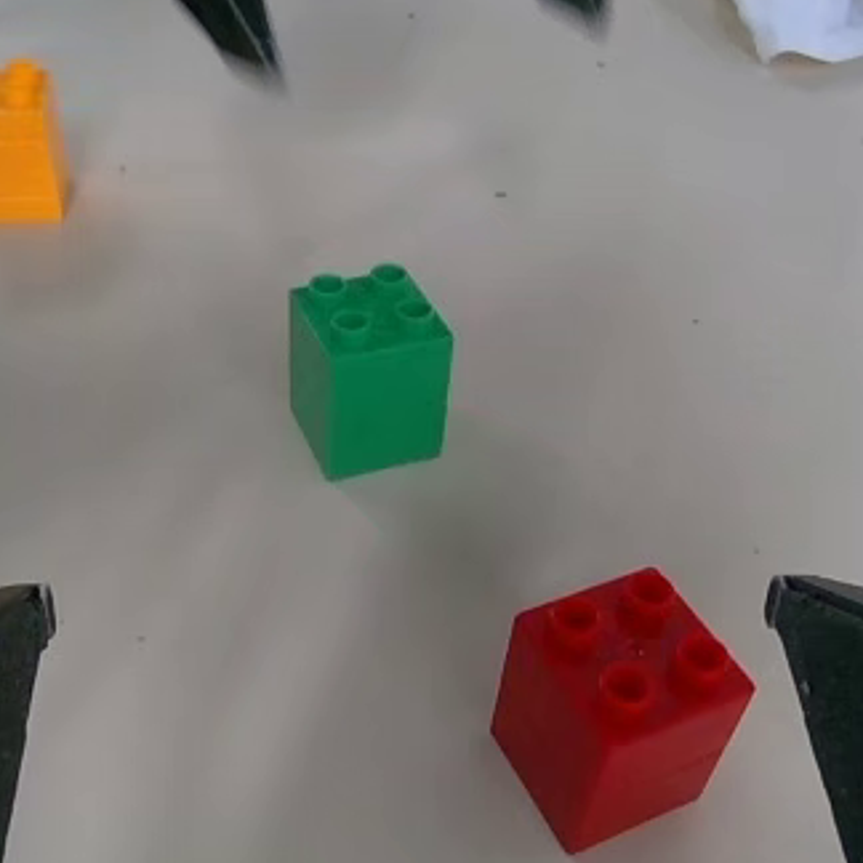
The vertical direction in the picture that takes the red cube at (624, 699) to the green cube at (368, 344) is up.
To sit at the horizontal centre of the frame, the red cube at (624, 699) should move left.
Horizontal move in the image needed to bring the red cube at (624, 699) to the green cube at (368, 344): left.
